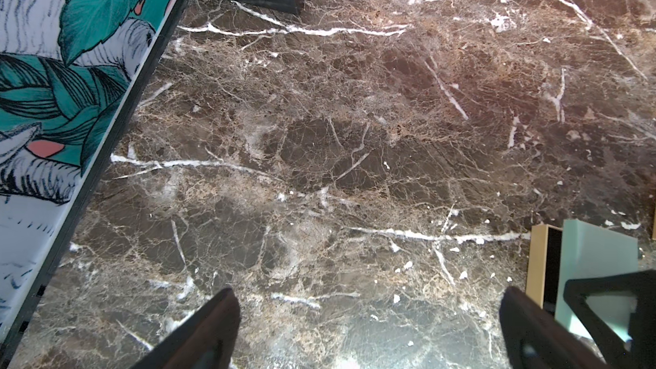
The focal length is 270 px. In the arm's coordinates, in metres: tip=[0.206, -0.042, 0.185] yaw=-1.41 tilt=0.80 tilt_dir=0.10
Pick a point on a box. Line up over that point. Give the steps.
Box: pixel (592, 261)
Spot straight below the gripper: (355, 267)
Gap right in the picture ≈ 0.184 m
Gap up in the picture ≈ 0.007 m
Picture right, in the arm's axes = (cos(yaw), sin(yaw)) = (cos(-1.41), sin(-1.41)) = (0.160, -0.987)
Picture up, in the arm's axes = (-sin(yaw), cos(yaw)) = (0.987, 0.160)
Move = gap right × picture right + gap up × picture up = 0.184 × (0.160, -0.987) + 0.007 × (0.987, 0.160) = (0.036, -0.180) m
Goal = tip + move = (0.206, -0.042) + (0.036, -0.180) = (0.242, -0.222) m
Length of the move = √(0.036² + (-0.180)²) = 0.184 m
Already lined up (within 0.02 m)? 0.184 ≥ 0.02, so no
